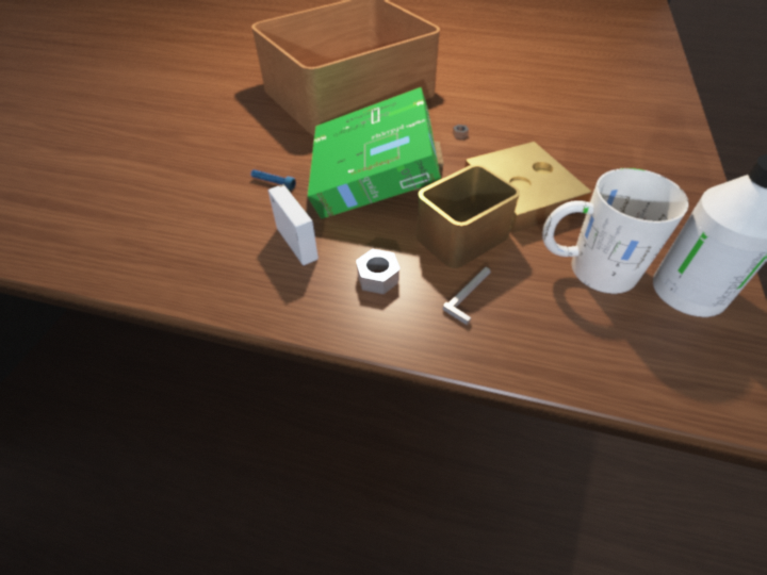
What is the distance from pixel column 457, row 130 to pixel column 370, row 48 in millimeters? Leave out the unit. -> 289
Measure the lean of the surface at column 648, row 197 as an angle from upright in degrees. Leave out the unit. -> 2
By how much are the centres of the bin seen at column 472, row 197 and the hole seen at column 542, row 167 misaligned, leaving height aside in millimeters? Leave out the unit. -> 136
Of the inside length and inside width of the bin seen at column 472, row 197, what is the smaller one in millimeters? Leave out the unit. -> 61
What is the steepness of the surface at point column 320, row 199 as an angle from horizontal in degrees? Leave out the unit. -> 90
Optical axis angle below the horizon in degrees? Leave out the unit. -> 49
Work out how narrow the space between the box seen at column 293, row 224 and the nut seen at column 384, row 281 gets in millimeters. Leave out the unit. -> 48
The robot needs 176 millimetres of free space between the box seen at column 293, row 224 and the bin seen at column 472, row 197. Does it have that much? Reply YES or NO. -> NO.
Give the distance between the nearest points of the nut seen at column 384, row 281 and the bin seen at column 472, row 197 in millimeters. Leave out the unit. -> 46
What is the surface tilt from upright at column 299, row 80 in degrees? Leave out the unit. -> 0
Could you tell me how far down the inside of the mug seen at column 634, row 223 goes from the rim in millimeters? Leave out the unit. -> 95
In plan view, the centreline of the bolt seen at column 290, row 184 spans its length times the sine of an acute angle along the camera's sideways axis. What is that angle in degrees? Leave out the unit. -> 66
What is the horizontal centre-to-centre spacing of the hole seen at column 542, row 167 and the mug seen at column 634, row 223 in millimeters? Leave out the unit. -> 147
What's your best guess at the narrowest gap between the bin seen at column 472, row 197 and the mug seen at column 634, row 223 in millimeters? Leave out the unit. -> 42
